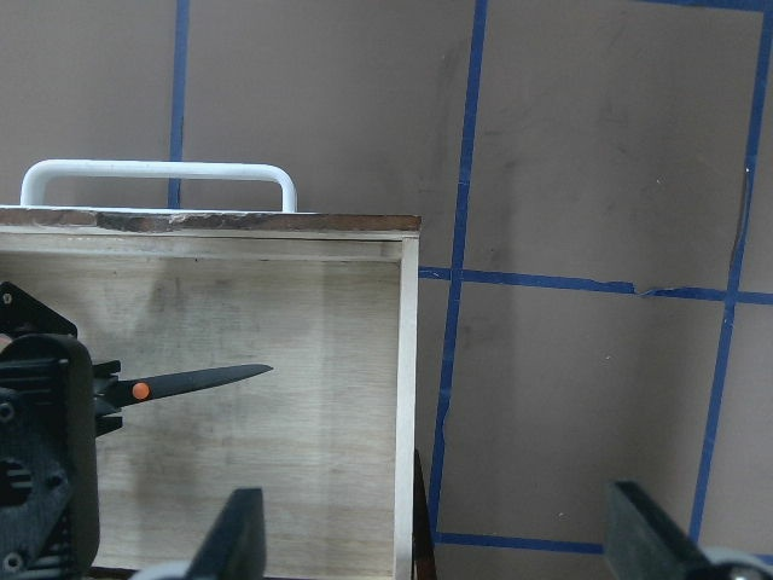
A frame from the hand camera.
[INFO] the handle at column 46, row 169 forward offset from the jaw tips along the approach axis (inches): 7
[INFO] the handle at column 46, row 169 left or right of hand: left
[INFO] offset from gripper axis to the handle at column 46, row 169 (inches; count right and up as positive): -9, 5
